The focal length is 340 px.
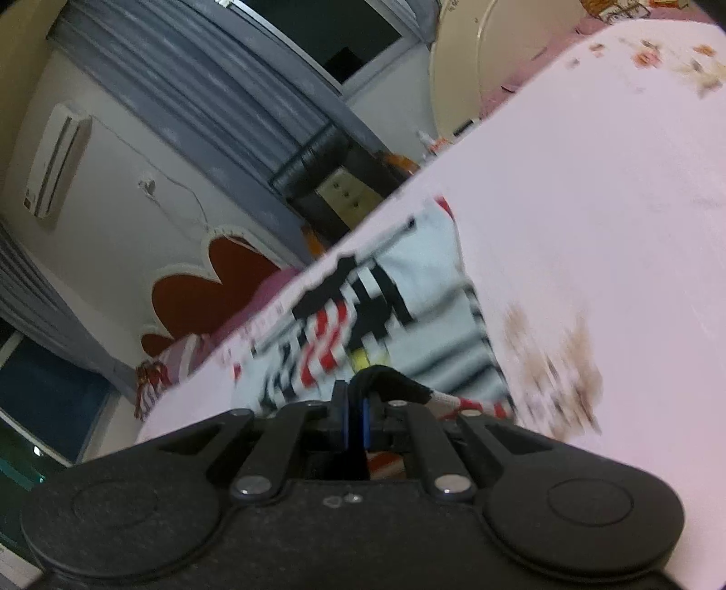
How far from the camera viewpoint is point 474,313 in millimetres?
308

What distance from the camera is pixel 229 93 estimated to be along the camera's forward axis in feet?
4.386

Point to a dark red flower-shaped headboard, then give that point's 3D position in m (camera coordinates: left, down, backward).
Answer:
[213, 291], at (0.913, -0.116, -2.016)

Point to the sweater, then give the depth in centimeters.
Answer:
(385, 318), 40.4 centimeters

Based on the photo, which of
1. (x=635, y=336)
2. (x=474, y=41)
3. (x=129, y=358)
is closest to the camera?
(x=635, y=336)

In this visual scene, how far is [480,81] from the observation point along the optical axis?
137.1cm

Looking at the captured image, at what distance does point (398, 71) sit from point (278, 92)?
2.059ft

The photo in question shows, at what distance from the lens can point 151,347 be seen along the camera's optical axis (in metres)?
2.265

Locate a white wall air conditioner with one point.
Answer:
(57,159)

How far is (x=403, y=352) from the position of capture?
0.349 metres

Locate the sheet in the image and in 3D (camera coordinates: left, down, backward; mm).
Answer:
(590, 203), at (-234, -106, -268)

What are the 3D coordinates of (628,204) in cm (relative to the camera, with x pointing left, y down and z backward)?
(-25.6, -9.9, -23.0)

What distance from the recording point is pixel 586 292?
23.1 cm

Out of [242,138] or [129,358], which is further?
[129,358]

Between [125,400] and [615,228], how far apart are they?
2682 mm

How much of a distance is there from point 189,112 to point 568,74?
5.403 feet

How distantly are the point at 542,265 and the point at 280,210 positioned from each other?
5.287 feet

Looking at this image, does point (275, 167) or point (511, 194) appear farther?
point (275, 167)

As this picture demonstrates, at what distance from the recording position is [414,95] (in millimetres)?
1500

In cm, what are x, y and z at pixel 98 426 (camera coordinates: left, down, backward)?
(176.6, 80.4, -171.1)

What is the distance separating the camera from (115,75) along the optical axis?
1.148 meters
